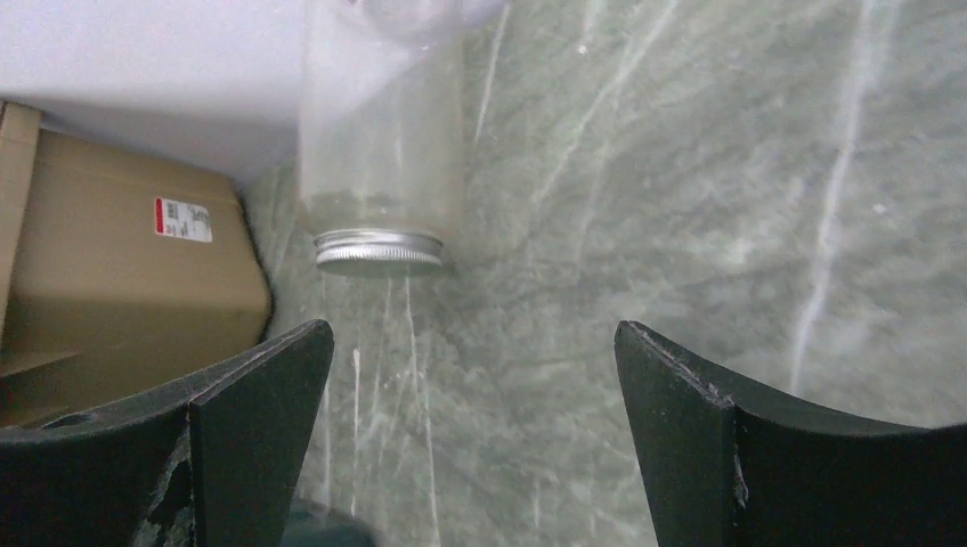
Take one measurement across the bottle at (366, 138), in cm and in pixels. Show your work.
True span: about 7.1 cm
Edge pixels: (300, 138), (462, 138)
Span in the image = 462 - 300 = 162 px
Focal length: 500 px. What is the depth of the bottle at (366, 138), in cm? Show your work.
Distance from the camera = focal length * true span / span in the image = 500 * 7.1 / 162 = 21.9 cm
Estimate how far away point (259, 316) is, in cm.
38.0
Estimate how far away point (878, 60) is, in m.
0.121
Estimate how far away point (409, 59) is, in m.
0.222
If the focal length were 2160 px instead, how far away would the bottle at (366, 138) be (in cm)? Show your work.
Distance from the camera = focal length * true span / span in the image = 2160 * 7.1 / 162 = 94.7 cm
